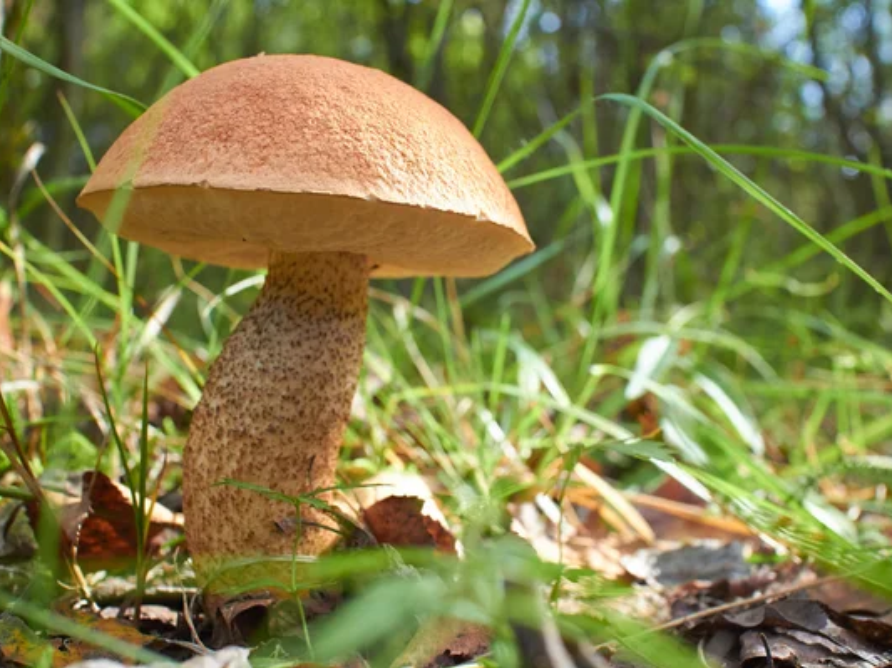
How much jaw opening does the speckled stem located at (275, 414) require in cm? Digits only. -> 3.7
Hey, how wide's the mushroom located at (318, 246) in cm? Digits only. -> 10.9
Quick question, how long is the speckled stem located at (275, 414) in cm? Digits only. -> 9.1
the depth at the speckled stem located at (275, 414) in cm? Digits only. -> 25.6
